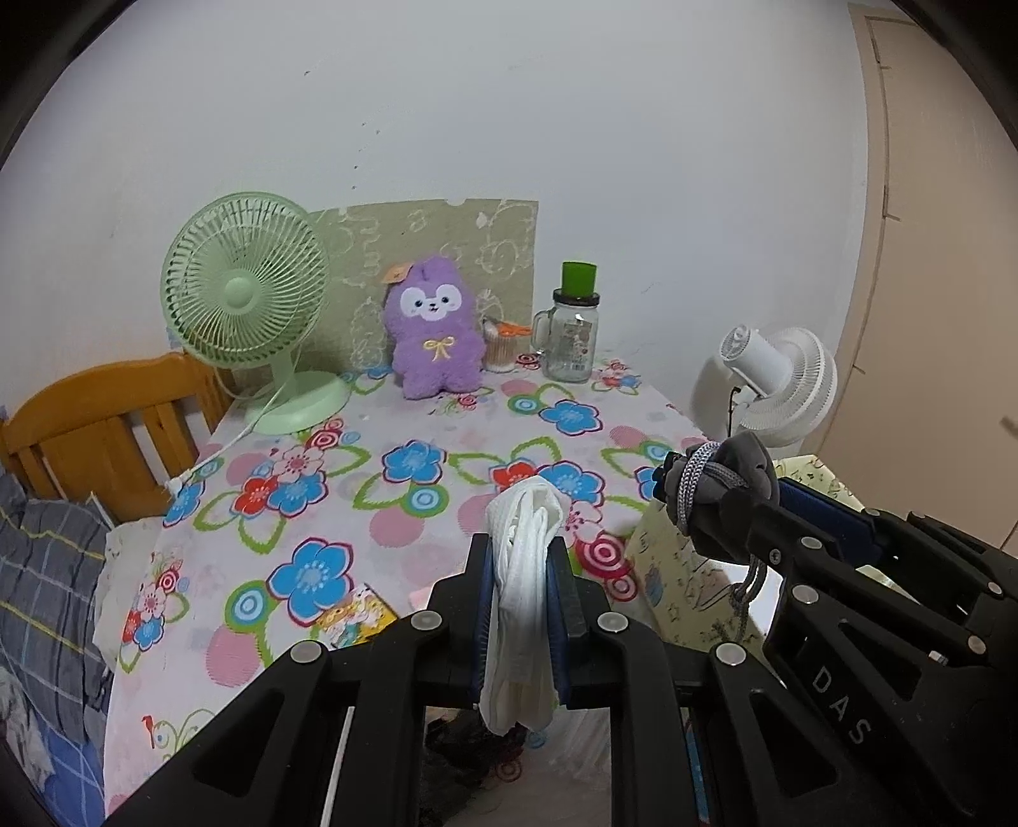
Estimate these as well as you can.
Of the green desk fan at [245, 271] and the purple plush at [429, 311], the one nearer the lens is the green desk fan.
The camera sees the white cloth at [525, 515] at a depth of 10.9 centimetres.
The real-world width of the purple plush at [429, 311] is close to 12.5 centimetres.
